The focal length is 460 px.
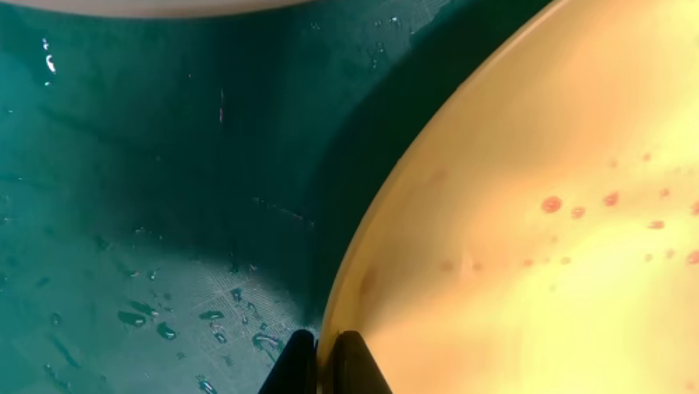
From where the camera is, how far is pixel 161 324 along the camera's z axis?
0.10m

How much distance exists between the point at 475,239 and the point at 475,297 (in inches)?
0.57

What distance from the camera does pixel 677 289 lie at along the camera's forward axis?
10.7 centimetres

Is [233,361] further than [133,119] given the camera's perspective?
Yes

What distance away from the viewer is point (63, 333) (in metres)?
0.10

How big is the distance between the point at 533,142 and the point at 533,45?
18mm

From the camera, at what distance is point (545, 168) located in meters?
0.09

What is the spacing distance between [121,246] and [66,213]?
1.2 cm

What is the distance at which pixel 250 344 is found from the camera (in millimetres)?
105

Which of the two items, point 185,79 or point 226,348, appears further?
point 226,348

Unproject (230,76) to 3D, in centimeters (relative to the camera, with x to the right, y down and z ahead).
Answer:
(-2.2, -2.2, 8.2)

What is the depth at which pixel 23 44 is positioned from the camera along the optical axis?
7.7cm

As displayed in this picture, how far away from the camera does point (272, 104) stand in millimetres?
85

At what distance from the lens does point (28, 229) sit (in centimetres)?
8.9

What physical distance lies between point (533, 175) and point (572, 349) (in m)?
0.05

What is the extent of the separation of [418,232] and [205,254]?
0.147ft

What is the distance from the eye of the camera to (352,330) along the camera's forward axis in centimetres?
9.3

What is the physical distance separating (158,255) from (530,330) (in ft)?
0.28

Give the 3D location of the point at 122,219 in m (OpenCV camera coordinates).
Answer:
(-0.046, 0.005, 0.090)

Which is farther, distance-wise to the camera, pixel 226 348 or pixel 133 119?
pixel 226 348

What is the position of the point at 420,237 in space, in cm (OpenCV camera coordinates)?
(1.4, 0.8, 9.4)
